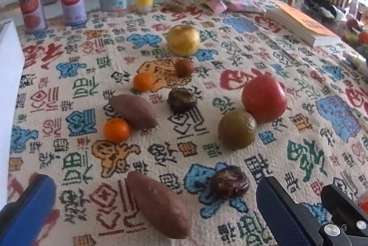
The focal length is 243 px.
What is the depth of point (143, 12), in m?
0.642
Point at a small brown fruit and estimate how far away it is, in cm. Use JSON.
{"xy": [183, 69], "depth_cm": 40.4}
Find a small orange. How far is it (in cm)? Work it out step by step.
Pixel: (117, 130)
Edge pixels: (102, 130), (130, 130)
Apparent size = 130 - 102 = 28 px
Physical size ≈ 3.5 cm
Depth = focal length · physical size / apparent size = 243 · 3.5 / 28 = 30.4 cm
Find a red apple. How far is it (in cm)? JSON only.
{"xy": [264, 99], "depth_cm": 29.7}
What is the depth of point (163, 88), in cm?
39.3
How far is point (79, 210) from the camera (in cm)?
24.0
